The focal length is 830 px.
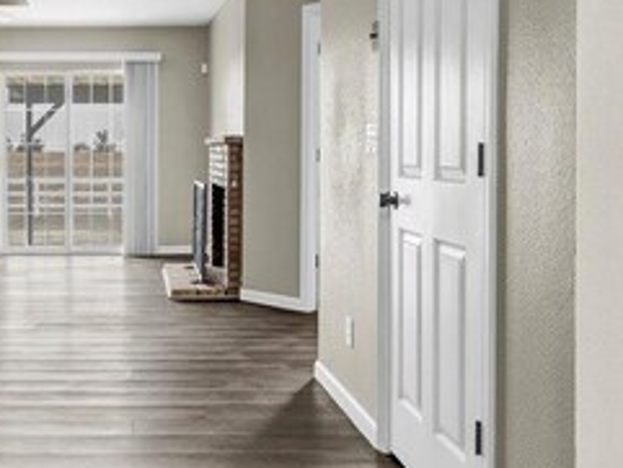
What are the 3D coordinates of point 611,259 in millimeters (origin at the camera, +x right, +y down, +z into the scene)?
(619, 47, 1983)

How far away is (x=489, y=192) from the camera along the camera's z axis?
234 cm

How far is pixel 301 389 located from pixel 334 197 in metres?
0.95

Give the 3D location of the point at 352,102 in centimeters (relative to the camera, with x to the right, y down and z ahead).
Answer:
(16, -58, 367)

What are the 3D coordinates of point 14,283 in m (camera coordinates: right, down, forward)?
(-2.56, 0.44, 6.84)

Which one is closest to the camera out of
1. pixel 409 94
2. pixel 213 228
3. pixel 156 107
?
pixel 409 94

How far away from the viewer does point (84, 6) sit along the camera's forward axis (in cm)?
716

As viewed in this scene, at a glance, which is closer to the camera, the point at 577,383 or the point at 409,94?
the point at 577,383

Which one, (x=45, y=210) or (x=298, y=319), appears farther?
(x=45, y=210)

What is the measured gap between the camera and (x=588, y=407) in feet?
6.58

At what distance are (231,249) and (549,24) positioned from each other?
4.57 m

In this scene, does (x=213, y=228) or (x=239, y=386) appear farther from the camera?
(x=213, y=228)

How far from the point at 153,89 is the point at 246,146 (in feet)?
9.34

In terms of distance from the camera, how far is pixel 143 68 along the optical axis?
8.55m

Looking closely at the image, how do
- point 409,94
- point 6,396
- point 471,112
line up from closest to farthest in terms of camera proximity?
1. point 471,112
2. point 409,94
3. point 6,396

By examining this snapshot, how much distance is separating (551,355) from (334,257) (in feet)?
6.36

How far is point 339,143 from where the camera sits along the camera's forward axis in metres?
3.91

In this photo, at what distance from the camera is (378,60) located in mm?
3232

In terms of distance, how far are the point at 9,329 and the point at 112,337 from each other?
713 mm

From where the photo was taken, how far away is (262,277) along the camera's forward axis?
6292 mm

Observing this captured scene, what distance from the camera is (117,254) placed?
8.70m

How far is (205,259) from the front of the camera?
22.4 ft

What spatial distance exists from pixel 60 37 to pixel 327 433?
6.17 m
